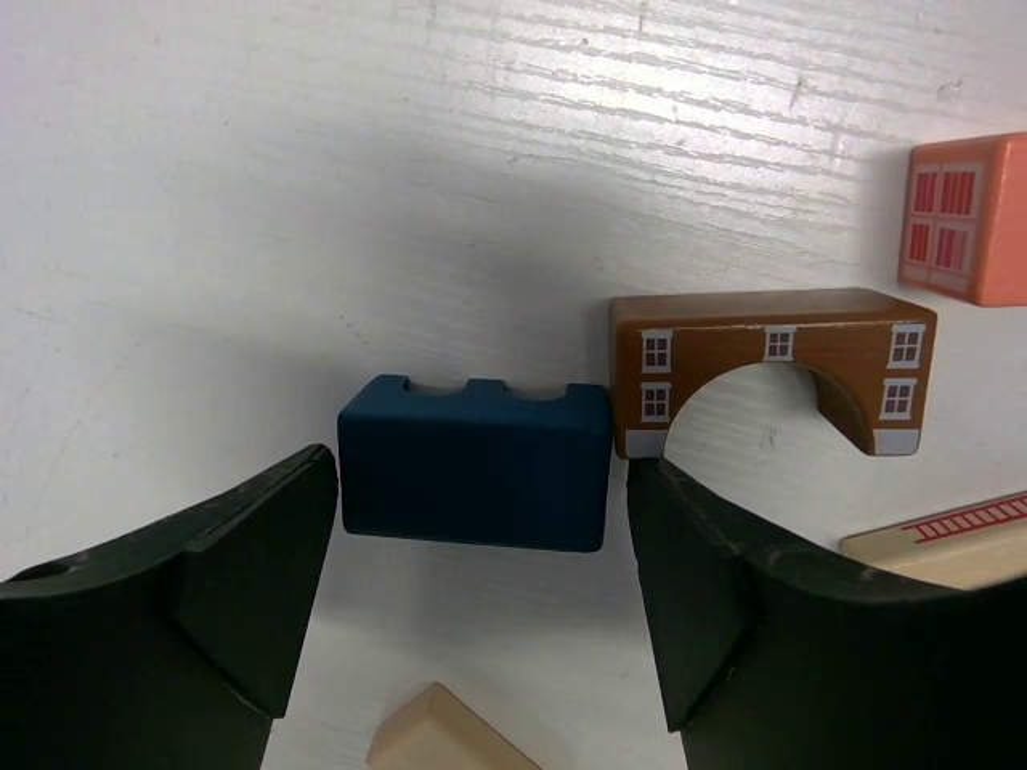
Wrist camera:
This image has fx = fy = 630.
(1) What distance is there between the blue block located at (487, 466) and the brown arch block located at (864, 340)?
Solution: 7.8cm.
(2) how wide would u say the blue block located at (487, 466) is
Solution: 3.8cm.
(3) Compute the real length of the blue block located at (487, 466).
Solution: 5.8cm.
